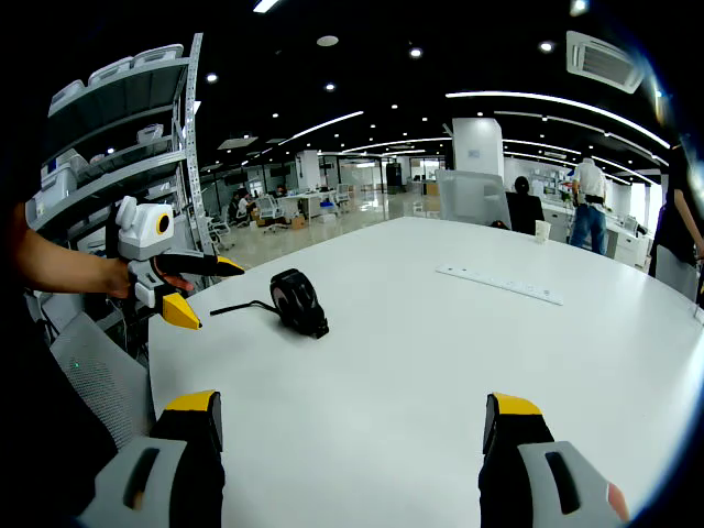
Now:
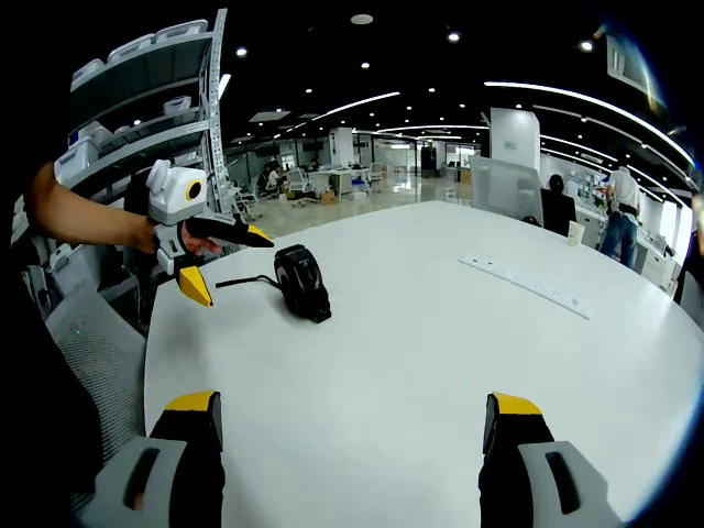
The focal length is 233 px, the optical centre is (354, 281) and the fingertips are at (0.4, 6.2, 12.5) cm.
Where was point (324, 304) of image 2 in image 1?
[321, 321]
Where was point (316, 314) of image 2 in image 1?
[315, 330]
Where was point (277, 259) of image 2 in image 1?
[273, 283]
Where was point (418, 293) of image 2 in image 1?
[404, 303]
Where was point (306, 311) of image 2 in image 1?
[305, 329]
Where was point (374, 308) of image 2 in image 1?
[366, 321]
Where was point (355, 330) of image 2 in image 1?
[351, 344]
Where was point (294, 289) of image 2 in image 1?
[293, 310]
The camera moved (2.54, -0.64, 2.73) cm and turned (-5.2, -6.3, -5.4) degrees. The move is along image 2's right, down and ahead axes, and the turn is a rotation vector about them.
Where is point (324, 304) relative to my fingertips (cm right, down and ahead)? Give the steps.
Match in image 1: (321, 321)
Lens distortion: small
Corrected for the turn = (321, 321) rotated by (5.2, 6.3, 5.4) degrees = (344, 297)
Disparity in x = 344 - 324 = 20 px
Pixels from centre = 344 - 354 = -10 px
Depth = (focal length * move right - pixels from centre * move ahead) / disparity = (233 * 2.54 - (-10) * 2.73) / 20 = (591.82 - (-27.3)) / 20 = 619.12 / 20 = 31.0 cm
Right of the camera = (x - centre x) * depth / focal length = (324 - 354) * 31.0 / 233 = -4.0 cm
Down from the camera = (y - centre y) * depth / focal length = (304 - 281) * 31.0 / 233 = 3.1 cm
Offset = (right, down, depth) - fingertips = (-4.0, 3.1, 31.0) - (0.4, 6.2, 12.5) = (-4.4, -3.1, 18.5) cm
Between the fingers? no
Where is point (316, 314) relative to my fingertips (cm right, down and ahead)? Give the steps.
Match in image 1: (315, 330)
Lens distortion: small
Corrected for the turn = (315, 330) rotated by (5.2, 6.3, 5.4) degrees = (338, 305)
Disparity in x = 338 - 316 = 22 px
Pixels from centre = 338 - 354 = -16 px
Depth = (focal length * move right - pixels from centre * move ahead) / disparity = (233 * 2.54 - (-16) * 2.73) / 22 = (591.82 - (-43.68)) / 22 = 635.5 / 22 = 28.9 cm
Right of the camera = (x - centre x) * depth / focal length = (316 - 354) * 28.9 / 233 = -4.7 cm
Down from the camera = (y - centre y) * depth / focal length = (314 - 281) * 28.9 / 233 = 4.1 cm
Offset = (right, down, depth) - fingertips = (-4.7, 4.1, 28.9) - (0.4, 6.2, 12.5) = (-5.1, -2.1, 16.4) cm
Between the fingers? no
